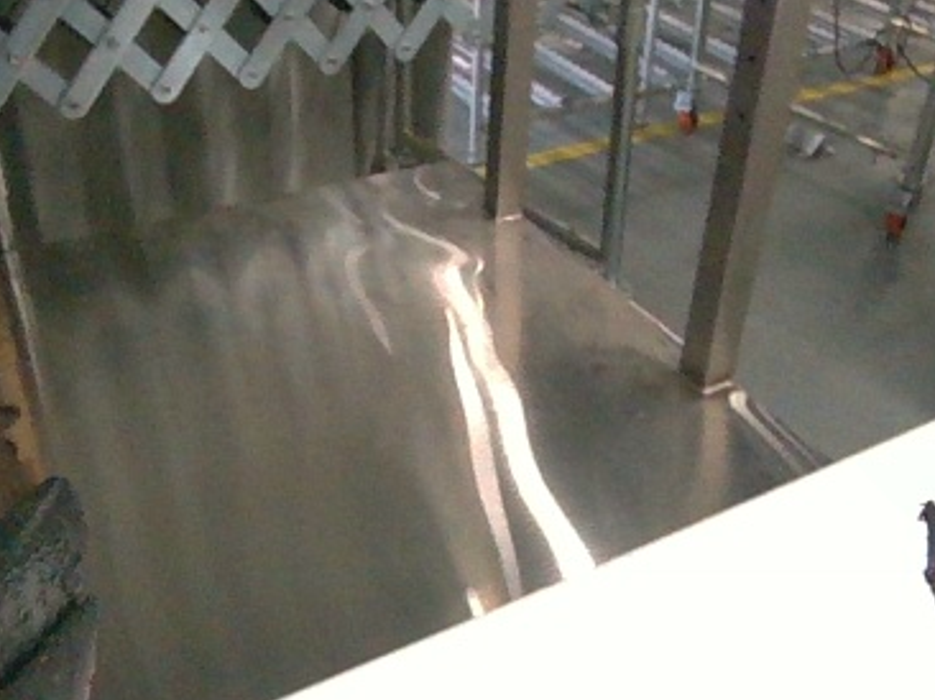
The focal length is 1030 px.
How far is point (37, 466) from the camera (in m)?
0.820
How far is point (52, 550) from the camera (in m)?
0.086
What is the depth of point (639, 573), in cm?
48.6
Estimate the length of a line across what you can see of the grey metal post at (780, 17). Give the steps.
Real size ≈ 5.2 cm
Endpoints: (743, 10), (806, 22)
Size in the image = sqrt((806 - 743)^2 + (22 - 10)^2) = 64 px
